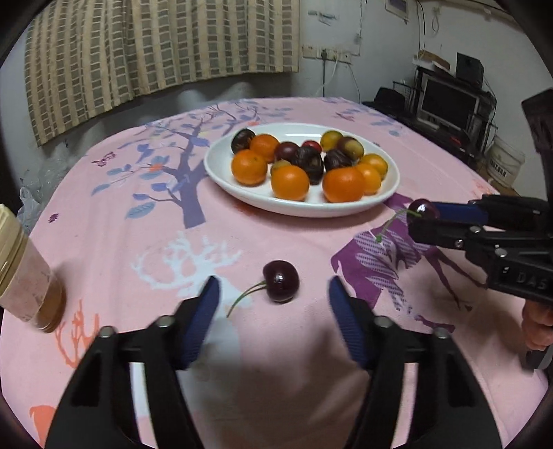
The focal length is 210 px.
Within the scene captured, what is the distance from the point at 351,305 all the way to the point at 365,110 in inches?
26.02

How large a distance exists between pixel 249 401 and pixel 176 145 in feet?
1.33

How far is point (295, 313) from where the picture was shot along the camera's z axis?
0.470 feet

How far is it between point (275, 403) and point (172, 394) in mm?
89

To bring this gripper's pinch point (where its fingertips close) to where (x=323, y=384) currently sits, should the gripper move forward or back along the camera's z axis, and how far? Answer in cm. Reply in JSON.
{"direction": "back", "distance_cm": 2.6}

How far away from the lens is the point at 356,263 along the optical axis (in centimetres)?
17.3

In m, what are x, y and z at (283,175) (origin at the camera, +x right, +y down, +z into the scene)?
(0.010, -0.050, 0.202)

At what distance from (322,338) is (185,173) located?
0.27 metres

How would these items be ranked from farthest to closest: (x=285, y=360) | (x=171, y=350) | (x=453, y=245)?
1. (x=285, y=360)
2. (x=453, y=245)
3. (x=171, y=350)

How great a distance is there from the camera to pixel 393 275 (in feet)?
0.53

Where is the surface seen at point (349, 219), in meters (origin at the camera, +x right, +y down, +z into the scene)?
(0.078, -0.009, 0.209)

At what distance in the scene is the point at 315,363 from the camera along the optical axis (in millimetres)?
116

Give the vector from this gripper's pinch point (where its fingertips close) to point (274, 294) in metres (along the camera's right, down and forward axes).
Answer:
(0.001, 0.010, 0.009)

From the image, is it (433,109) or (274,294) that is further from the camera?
(433,109)

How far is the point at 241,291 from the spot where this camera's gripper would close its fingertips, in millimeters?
37

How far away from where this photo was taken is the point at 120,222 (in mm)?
209

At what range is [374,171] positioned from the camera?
21.9 cm

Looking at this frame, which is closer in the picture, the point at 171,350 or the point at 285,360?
the point at 171,350

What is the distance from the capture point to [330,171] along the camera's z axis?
0.665 feet

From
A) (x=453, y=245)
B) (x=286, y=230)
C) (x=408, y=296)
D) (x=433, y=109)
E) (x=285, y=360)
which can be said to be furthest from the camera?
(x=433, y=109)

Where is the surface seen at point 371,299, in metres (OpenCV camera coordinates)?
(0.077, 0.057, 0.148)

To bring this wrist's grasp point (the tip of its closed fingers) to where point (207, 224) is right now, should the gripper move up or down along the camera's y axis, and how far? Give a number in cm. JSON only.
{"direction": "up", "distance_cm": 3.8}

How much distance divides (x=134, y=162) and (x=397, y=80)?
1681 millimetres

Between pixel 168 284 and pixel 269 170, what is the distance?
0.18 m

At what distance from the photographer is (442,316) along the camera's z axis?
127 millimetres

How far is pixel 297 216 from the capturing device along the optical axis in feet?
0.69

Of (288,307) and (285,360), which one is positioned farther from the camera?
(288,307)
